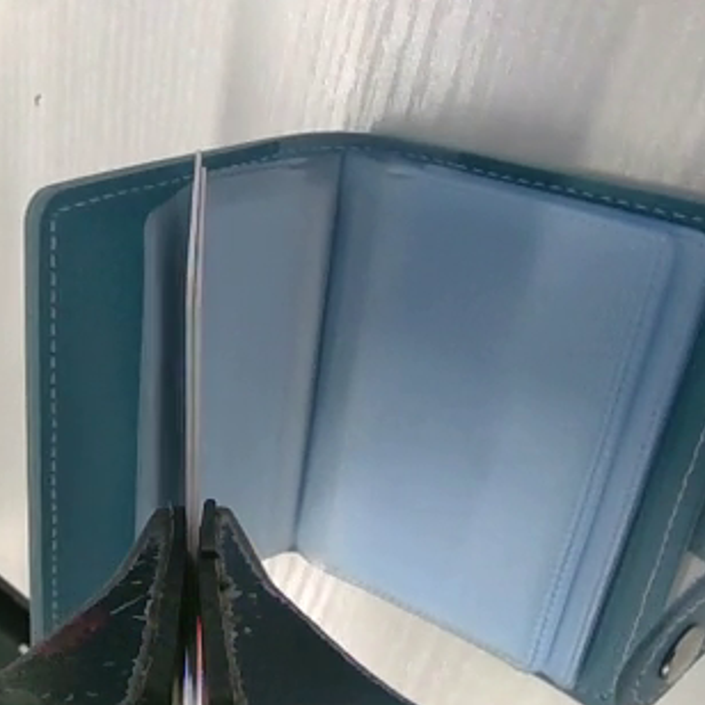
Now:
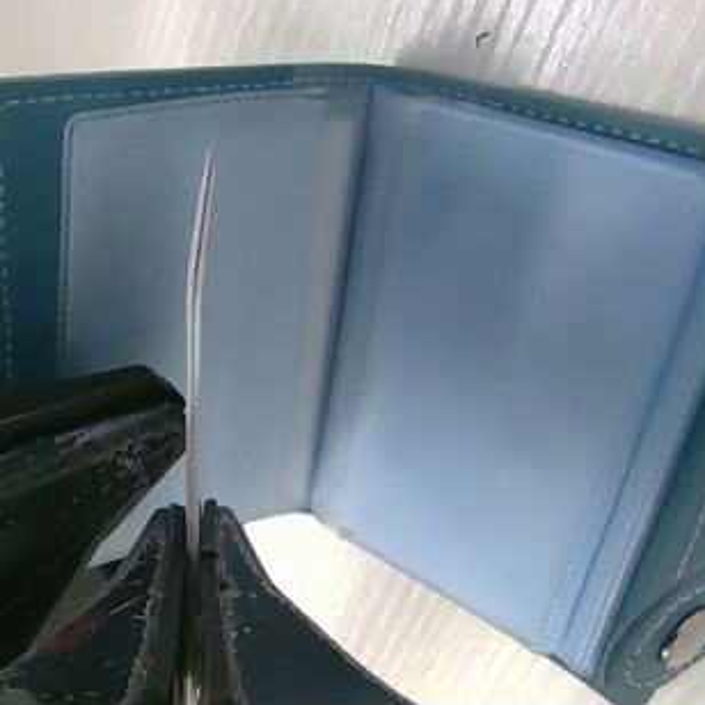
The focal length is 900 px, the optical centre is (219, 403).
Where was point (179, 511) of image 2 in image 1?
on the gripper
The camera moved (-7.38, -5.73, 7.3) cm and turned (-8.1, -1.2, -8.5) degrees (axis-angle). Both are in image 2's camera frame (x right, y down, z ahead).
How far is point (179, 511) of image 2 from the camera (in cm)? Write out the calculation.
Same point in image 1: it moves with the camera, so can't triangulate
Depth by eye ≈ 14.1 cm
